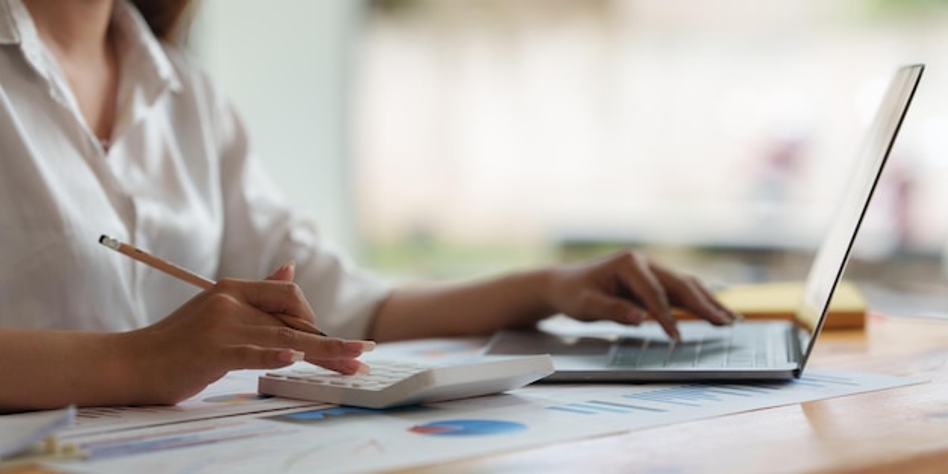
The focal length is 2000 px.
What's the depth of the yellow pencil in this frame in m? Tell me briefly. The yellow pencil appears at a camera distance of 1.37 metres.
From where the camera sits, does the laptop lie nearer than the white calculator? no
Which is more close to camera, pixel (x=373, y=402) or pixel (x=544, y=288)? Tell me briefly. Comparing how far pixel (x=373, y=402) and pixel (x=544, y=288) are from the camera, the nearer is pixel (x=373, y=402).
Please tell me the depth of the yellow notebook as seen from the camera. (Unit: m) Tell me briefly. Relative to the camera, the yellow notebook sits at a depth of 1.86 metres.
